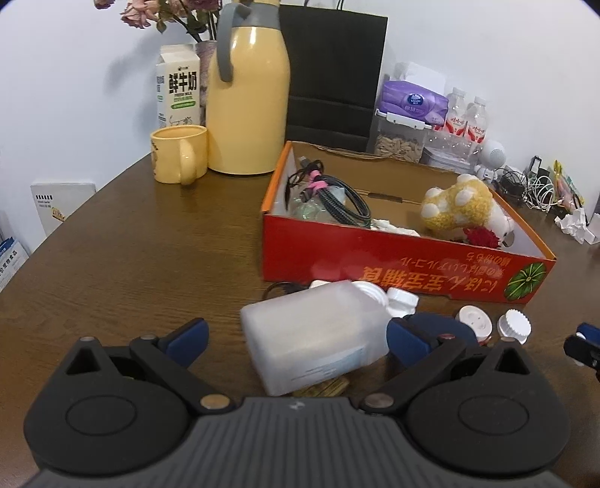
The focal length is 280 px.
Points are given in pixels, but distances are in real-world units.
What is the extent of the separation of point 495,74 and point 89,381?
0.864m

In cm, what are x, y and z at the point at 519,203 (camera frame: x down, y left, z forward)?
(-12.8, -59.7, 57.2)

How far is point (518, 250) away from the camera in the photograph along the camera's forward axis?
0.286m

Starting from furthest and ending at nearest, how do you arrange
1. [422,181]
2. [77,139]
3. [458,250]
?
[77,139], [422,181], [458,250]

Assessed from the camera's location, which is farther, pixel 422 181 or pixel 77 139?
pixel 77 139

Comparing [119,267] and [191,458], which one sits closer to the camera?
[191,458]

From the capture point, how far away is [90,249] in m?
0.260

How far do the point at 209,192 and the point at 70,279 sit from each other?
234mm

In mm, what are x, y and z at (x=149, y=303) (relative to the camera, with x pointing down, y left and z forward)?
(46, 130, 216)

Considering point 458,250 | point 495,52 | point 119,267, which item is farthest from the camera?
point 495,52

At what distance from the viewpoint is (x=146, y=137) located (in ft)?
2.130

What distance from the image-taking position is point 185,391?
6.2 cm

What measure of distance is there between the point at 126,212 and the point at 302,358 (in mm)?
322

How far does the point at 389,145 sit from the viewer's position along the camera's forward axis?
51.7 centimetres

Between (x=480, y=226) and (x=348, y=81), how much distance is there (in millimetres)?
367

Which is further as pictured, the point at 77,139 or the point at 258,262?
the point at 77,139

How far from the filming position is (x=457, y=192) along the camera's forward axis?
0.950ft

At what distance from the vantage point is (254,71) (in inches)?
13.68

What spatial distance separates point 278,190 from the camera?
10.19 inches

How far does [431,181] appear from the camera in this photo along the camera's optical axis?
1.337 feet

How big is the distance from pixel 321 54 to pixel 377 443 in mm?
577

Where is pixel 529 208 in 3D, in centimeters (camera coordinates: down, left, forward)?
(-11.4, -62.3, 55.7)

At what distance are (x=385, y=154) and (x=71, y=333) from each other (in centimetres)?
58.3
